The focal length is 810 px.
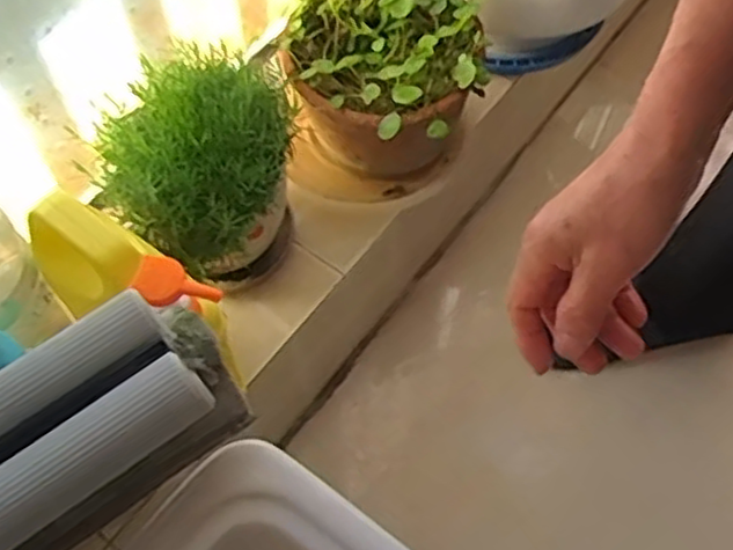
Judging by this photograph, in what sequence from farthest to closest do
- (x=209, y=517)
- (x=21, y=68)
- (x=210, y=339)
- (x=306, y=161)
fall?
(x=306, y=161) > (x=21, y=68) > (x=209, y=517) > (x=210, y=339)

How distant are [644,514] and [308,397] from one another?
39.6 centimetres

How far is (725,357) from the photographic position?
3.177 feet

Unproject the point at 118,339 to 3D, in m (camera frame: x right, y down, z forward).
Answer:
(-0.099, 0.026, 0.330)

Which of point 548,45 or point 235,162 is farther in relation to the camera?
point 548,45

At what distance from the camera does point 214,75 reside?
672mm

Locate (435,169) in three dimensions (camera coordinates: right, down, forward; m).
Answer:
(0.071, -0.108, 0.824)

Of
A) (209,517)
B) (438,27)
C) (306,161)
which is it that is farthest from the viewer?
(306,161)

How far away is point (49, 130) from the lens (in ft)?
2.24

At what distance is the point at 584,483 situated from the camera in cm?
91.8

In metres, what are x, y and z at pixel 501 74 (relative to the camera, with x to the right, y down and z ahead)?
(0.152, -0.224, 0.897)

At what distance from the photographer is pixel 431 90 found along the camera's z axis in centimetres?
70.9

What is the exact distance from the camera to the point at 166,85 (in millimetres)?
669

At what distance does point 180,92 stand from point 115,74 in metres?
0.09

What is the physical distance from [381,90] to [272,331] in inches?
9.39

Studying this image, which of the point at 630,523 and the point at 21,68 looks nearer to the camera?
the point at 21,68

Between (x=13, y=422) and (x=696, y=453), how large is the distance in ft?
2.70

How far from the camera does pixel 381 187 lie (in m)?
0.81

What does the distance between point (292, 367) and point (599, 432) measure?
14.98 inches

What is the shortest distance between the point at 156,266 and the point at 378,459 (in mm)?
488

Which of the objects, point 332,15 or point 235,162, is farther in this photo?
point 332,15

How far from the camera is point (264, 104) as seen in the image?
65.4 cm

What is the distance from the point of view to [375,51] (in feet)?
2.40
